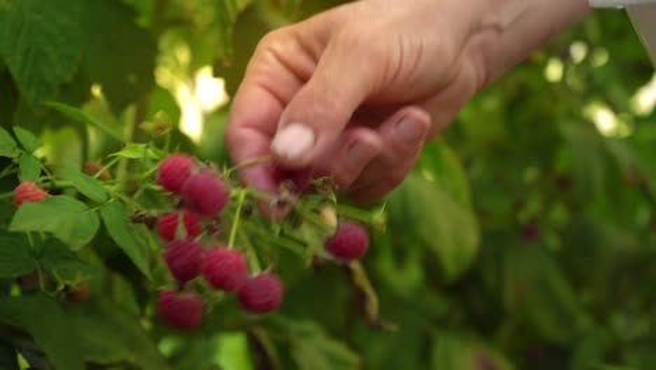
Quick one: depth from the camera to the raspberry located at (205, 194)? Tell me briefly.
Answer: The depth is 80.4cm.
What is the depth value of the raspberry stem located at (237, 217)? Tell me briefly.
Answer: 82.8cm.
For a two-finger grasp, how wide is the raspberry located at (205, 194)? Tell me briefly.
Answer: Just about 1.6cm.
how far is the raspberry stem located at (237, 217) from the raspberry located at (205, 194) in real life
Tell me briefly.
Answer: Somewhere around 2.8cm.
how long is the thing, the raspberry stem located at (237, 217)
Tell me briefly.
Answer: 2.2cm or so.
